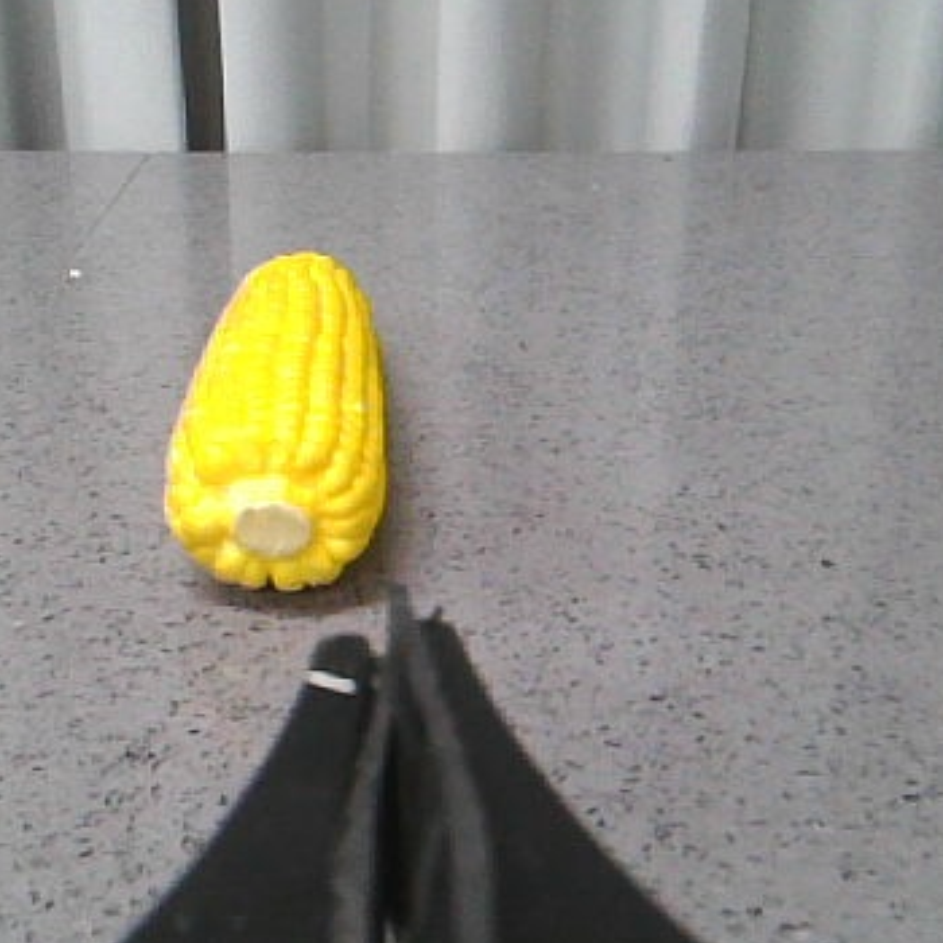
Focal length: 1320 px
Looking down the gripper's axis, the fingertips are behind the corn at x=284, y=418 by 17.4 cm.
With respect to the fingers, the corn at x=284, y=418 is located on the left.
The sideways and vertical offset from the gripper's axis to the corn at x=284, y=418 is 2.3 cm to the left and 4.3 cm down.
